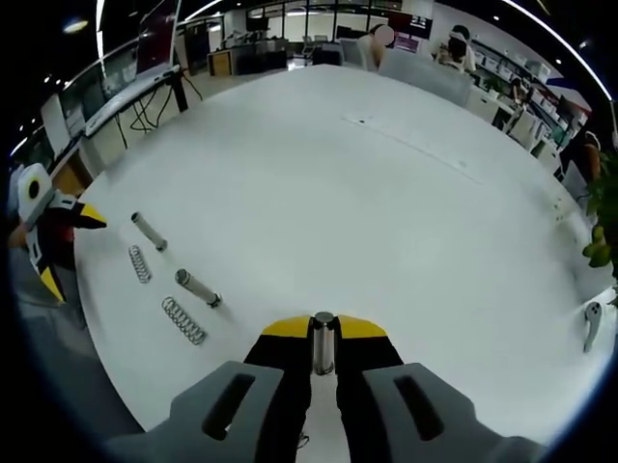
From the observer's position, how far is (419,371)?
0.163 feet

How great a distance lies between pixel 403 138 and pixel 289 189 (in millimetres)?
254

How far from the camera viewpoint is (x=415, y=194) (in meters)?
0.250

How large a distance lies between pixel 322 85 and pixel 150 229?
0.614 meters

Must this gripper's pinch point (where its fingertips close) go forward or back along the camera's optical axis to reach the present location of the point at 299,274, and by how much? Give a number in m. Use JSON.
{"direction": "forward", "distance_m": 0.057}

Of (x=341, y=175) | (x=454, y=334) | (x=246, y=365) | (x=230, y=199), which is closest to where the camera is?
(x=246, y=365)

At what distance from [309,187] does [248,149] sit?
13.8 cm

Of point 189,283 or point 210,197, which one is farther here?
point 210,197

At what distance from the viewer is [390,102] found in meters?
0.470

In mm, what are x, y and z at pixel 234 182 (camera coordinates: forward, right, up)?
(252, -110, 61)

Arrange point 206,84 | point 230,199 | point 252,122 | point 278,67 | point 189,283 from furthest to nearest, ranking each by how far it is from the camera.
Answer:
point 278,67
point 206,84
point 252,122
point 230,199
point 189,283

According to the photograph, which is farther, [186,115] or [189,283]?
[186,115]

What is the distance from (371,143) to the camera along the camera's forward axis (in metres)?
0.320

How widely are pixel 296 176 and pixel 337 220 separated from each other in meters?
0.087

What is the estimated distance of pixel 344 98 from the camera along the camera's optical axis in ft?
1.488

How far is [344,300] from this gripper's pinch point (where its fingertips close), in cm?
4.8

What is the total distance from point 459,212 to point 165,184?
0.440m

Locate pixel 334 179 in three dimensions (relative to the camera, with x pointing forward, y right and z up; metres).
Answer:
(0.258, 0.023, 0.062)

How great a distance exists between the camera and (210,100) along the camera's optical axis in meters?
0.482

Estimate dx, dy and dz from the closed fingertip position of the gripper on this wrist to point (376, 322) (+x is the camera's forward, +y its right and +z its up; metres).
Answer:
(0.031, 0.047, -0.019)

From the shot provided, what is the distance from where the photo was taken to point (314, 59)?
3.392m

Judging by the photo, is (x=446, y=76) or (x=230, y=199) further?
(x=446, y=76)

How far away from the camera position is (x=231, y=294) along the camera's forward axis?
0.167 metres

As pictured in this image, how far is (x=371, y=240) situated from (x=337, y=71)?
2.769 ft

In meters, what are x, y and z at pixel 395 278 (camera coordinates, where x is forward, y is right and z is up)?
(0.182, 0.075, -0.048)

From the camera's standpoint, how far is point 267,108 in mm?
406

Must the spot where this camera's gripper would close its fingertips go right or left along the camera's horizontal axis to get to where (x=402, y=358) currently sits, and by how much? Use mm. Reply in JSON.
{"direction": "right", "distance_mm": 68}
